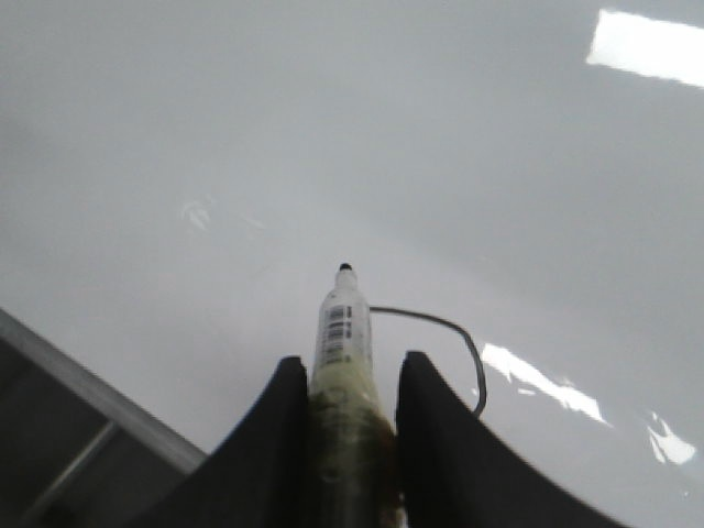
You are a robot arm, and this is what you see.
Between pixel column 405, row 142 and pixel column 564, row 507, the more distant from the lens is pixel column 405, row 142.
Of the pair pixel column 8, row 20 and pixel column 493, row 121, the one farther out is pixel column 8, row 20.
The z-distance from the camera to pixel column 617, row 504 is 25.7 centimeters.
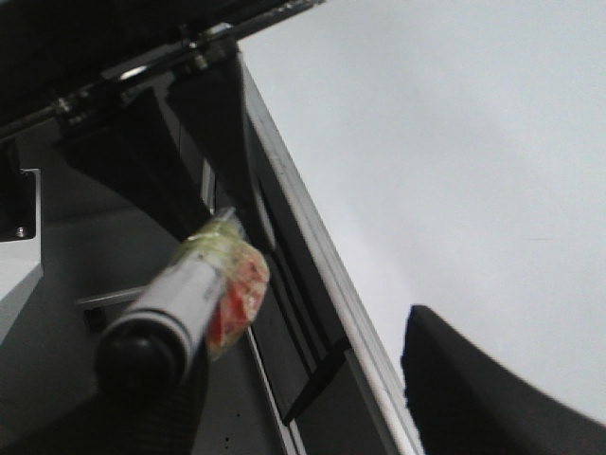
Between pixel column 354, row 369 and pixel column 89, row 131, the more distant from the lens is pixel column 354, row 369.
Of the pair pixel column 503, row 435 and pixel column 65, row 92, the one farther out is pixel column 65, row 92.
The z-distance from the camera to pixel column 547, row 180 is 31.9 centimeters.
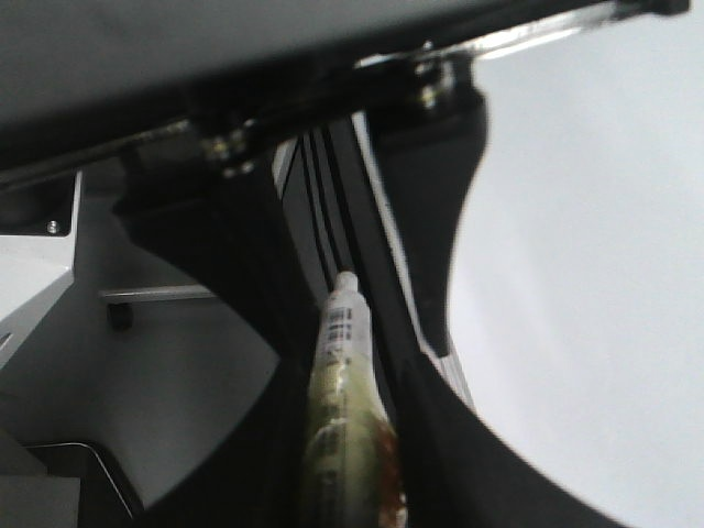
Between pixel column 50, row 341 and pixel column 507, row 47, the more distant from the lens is pixel column 50, row 341.
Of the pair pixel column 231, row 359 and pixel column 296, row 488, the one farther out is pixel column 231, row 359.
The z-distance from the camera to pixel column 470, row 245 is 34.9 centimeters.
